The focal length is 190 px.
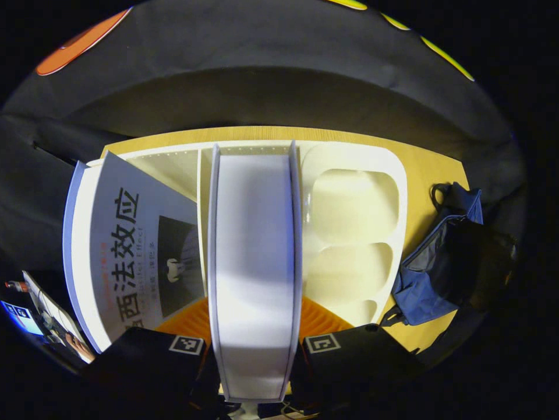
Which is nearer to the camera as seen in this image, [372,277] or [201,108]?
[372,277]

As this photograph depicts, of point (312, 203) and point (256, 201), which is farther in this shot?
point (312, 203)

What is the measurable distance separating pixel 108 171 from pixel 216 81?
0.21 metres

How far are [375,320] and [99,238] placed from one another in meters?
0.23

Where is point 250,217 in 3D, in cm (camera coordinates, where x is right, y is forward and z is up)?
(-1.5, 9.4, -0.4)

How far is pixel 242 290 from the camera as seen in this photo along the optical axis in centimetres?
8.4

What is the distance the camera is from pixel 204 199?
130 millimetres

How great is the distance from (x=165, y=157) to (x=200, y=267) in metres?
0.13

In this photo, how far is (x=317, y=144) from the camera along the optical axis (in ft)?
0.41

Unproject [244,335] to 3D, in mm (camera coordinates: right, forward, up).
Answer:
(-16, 75, -76)

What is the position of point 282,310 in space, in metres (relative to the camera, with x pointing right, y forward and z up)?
(0.003, 0.082, -0.058)

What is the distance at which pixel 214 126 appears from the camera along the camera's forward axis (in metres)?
0.32

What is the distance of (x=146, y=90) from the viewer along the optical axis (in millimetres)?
160

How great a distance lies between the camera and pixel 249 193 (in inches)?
3.83

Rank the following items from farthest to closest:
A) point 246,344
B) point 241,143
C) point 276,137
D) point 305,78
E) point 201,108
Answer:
point 276,137, point 201,108, point 305,78, point 241,143, point 246,344

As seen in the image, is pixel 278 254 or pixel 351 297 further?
pixel 351 297

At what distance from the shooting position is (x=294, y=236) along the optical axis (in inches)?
3.69

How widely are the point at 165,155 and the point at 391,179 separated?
0.18 m

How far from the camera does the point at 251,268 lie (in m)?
0.09

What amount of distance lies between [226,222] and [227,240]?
0.01m

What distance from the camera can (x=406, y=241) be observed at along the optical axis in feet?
1.04

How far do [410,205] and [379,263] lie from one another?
28.0cm

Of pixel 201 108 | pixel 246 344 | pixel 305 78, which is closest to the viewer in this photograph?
pixel 246 344
